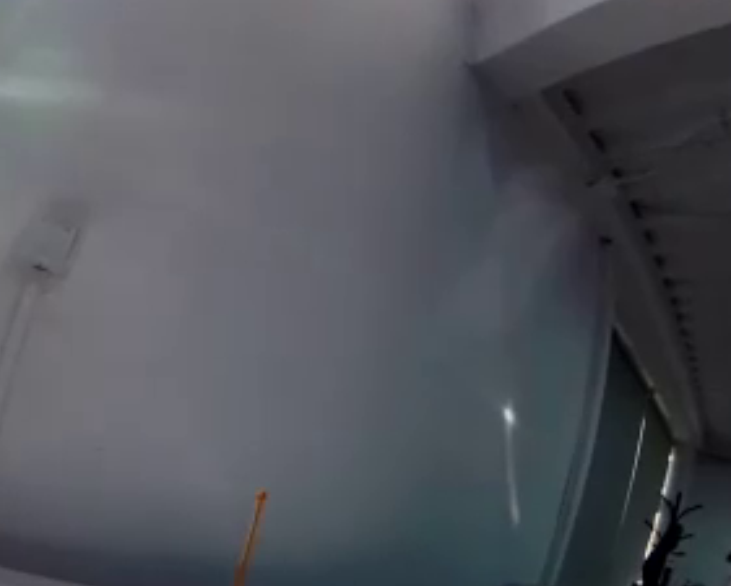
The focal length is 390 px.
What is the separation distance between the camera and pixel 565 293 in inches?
62.58

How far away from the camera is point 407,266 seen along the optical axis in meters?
0.995

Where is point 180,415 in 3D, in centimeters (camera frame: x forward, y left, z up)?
(59.2, 31.0, -19.5)

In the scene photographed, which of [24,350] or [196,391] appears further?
[196,391]

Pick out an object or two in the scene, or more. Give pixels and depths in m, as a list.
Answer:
- stick (248, 548): 0.594 m

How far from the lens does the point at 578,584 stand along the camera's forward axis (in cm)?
197.6

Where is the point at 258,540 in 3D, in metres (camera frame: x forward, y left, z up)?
(0.621, 0.191, -0.462)

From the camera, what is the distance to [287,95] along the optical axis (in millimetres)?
876

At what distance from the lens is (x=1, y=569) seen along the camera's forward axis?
0.305m

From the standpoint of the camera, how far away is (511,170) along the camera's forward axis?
142.2 cm

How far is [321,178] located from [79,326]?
575 mm

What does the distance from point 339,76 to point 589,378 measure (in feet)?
5.027

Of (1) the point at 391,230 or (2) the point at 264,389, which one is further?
(1) the point at 391,230

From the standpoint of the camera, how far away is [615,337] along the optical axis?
244.9cm

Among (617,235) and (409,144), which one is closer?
(409,144)

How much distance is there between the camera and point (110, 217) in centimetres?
59.8

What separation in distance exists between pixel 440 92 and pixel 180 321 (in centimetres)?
103.6

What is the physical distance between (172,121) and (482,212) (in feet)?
2.892
